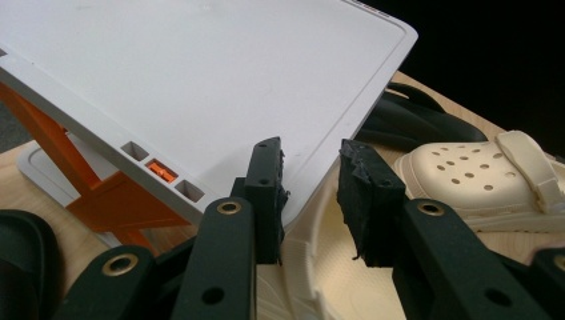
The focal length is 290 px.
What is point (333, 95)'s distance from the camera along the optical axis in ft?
0.52

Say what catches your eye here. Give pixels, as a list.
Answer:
- cream sandal (320, 266)

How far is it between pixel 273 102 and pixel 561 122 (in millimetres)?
835

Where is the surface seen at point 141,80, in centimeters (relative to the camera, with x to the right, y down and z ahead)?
(-6.0, -3.4, 12.4)

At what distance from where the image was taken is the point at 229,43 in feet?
0.56

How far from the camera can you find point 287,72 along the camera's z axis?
0.541ft

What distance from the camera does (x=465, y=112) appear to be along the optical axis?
1.686 feet

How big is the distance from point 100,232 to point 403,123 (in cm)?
34.7

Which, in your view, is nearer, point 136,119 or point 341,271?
point 136,119

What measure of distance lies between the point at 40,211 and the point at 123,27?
194 mm

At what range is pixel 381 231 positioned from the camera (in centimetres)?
7.9

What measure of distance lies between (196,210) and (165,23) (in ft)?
0.44

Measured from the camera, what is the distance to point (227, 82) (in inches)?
5.67

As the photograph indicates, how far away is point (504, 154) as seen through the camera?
31.2cm

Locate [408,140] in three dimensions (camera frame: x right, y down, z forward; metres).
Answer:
(0.168, -0.025, 0.381)

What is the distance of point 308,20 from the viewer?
0.21 metres

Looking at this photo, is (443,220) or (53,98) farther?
(53,98)
